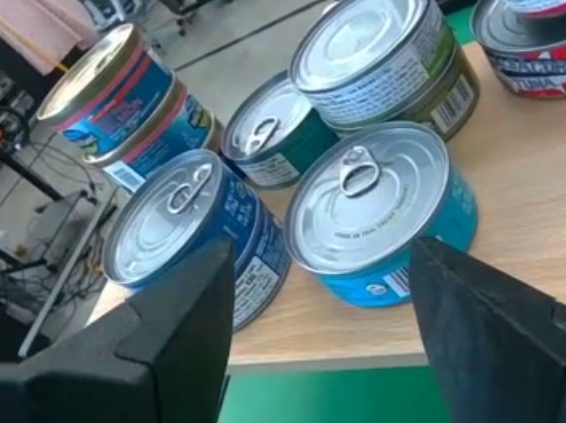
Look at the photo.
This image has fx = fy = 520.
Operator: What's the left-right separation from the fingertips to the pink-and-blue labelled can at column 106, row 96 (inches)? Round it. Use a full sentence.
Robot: The left/right gap between the gripper fingers and the pink-and-blue labelled can at column 106, row 96 measures 4 in left.
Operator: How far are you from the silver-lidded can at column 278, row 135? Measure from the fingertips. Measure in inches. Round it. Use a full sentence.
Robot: The silver-lidded can at column 278, row 135 is located 8 in from the end effector's fingertips.
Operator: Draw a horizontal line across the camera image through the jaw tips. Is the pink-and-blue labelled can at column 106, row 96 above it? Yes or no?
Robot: Yes.
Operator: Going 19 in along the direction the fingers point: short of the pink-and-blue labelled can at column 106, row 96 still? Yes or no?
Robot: no
